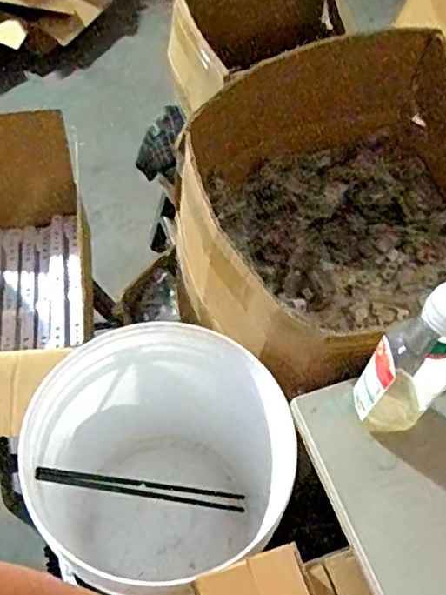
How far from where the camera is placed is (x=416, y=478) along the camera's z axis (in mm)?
580

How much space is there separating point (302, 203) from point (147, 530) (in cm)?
57.4

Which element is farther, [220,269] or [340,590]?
[220,269]

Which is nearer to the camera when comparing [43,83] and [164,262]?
[164,262]

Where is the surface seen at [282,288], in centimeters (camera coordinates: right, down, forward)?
(9.0, -1.3, 91.2)

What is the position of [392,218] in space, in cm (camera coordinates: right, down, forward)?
(28.3, -13.0, 100.5)

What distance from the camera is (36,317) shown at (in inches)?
38.38

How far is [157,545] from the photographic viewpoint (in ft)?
2.945

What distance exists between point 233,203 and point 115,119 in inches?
35.36

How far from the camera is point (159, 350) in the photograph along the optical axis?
758 millimetres

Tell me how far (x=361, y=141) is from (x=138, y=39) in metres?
1.407

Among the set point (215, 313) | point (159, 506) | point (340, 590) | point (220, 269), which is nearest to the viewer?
point (340, 590)

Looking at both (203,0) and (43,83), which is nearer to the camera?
(203,0)

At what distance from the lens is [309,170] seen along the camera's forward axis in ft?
3.213

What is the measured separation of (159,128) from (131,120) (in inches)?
19.33

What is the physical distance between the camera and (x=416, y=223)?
100.0cm

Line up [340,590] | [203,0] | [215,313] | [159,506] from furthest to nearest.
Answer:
[203,0]
[159,506]
[215,313]
[340,590]

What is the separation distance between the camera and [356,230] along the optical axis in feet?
3.280

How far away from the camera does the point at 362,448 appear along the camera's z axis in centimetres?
59.3

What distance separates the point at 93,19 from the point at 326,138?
62.57 inches

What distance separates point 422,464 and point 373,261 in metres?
0.476

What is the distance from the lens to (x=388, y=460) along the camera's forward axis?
58.5 centimetres

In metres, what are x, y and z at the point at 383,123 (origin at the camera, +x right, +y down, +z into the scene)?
(0.253, -0.273, 0.958)
